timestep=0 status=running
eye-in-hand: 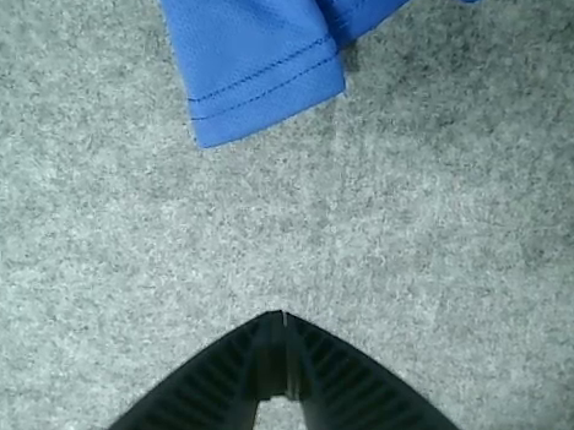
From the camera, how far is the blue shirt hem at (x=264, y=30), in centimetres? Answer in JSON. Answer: {"result_cm": 18.0}
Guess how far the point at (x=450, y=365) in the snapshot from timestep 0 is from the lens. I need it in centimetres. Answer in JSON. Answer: {"result_cm": 22.6}
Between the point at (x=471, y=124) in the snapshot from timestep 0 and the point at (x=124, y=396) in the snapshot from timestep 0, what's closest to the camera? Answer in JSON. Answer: {"result": "point at (x=471, y=124) in the snapshot from timestep 0"}
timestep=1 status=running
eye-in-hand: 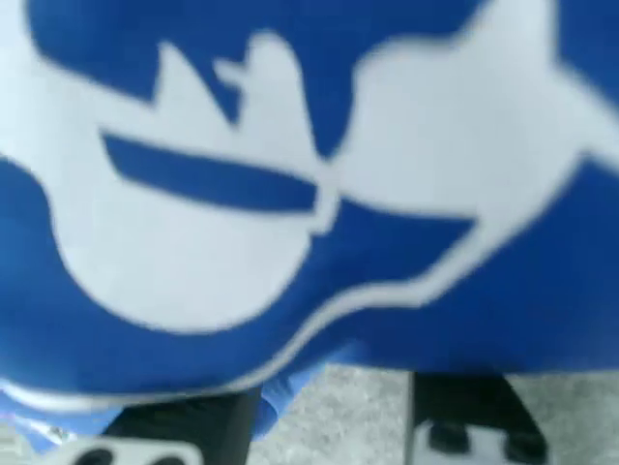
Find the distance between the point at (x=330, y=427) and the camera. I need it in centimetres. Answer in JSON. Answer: {"result_cm": 14.8}
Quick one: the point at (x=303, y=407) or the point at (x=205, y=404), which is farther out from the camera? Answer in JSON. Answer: {"result": "point at (x=303, y=407)"}
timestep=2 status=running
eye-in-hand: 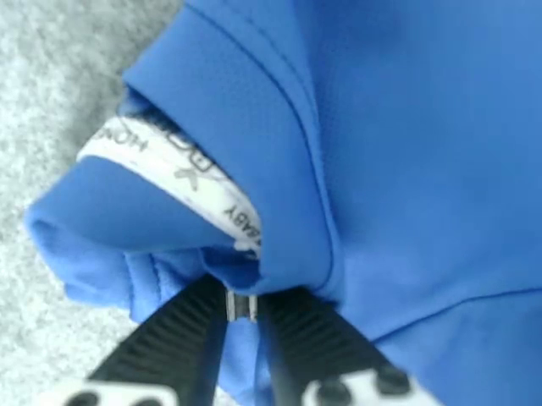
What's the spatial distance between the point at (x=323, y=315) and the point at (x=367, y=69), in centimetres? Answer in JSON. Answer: {"result_cm": 6.3}
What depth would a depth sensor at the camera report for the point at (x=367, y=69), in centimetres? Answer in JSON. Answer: {"result_cm": 9.3}
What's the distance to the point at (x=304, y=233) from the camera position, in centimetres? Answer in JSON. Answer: {"result_cm": 10.1}
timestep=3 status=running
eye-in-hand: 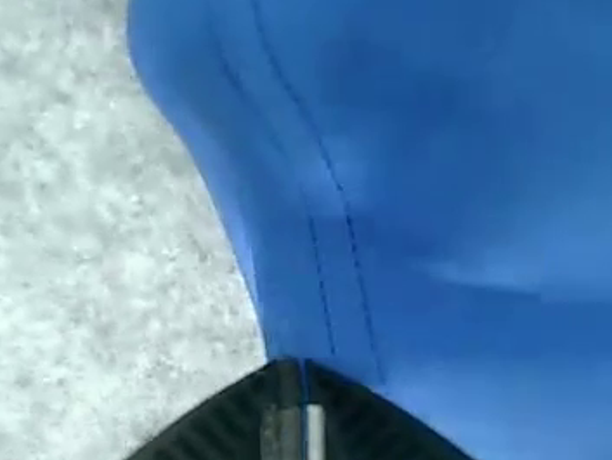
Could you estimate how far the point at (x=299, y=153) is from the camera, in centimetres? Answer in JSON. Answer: {"result_cm": 12.7}
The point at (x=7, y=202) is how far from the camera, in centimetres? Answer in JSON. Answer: {"result_cm": 14.3}
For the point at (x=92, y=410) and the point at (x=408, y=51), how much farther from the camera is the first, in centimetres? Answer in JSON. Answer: {"result_cm": 4.9}
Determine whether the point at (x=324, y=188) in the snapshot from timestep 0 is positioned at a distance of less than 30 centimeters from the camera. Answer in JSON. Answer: {"result": true}
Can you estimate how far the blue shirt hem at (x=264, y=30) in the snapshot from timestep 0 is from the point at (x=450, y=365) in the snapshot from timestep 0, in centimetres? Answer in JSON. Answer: {"result_cm": 15.1}
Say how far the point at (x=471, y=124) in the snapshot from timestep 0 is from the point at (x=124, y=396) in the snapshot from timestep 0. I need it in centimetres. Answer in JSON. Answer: {"result_cm": 18.4}
